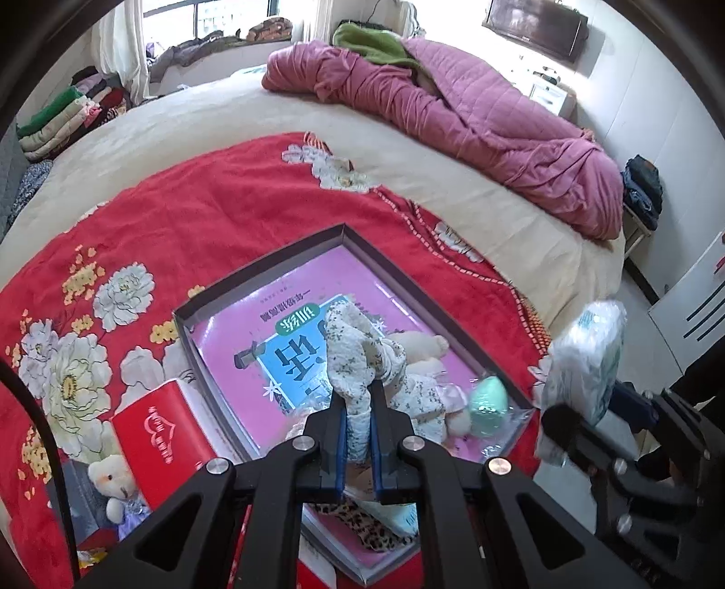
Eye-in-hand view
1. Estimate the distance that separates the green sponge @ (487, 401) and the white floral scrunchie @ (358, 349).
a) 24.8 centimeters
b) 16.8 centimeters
b
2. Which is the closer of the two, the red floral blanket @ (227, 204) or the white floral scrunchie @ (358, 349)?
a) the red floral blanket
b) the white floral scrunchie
b
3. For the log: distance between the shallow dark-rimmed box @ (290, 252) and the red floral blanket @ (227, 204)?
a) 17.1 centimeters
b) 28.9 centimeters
a
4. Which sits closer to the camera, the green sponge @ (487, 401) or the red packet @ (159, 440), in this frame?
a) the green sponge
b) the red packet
b
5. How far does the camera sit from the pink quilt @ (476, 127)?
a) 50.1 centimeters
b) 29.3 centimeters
a
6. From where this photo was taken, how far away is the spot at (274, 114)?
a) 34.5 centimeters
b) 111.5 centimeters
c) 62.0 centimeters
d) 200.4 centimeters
c
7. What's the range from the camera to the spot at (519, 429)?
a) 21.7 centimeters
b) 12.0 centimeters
a
